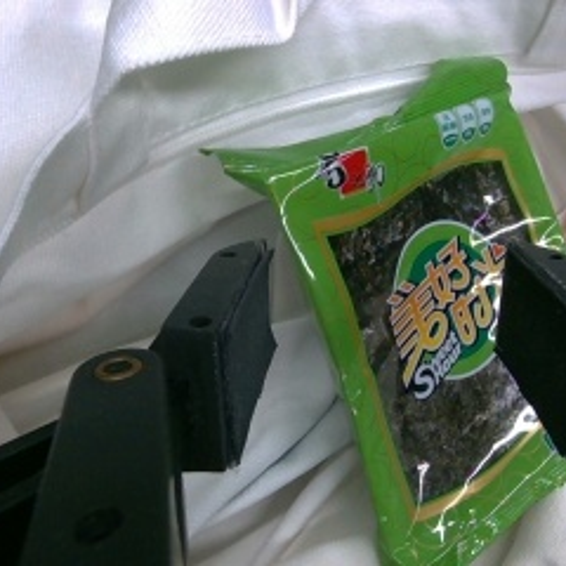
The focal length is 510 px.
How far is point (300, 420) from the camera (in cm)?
16.6
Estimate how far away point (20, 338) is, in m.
0.14
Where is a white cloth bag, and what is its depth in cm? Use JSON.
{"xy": [45, 208], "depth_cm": 10.7}
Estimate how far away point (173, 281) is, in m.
0.17
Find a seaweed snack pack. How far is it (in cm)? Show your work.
Pixel: (406, 194)
Opposite edges: (364, 125), (519, 515)
Span in pixels = √((519 − 364)² + (515 − 125)²) = 420 px
True span ≈ 13.1 cm
Distance from the camera = focal length × true span ÷ span in pixels = 510 × 13.1 ÷ 420 = 15.9 cm
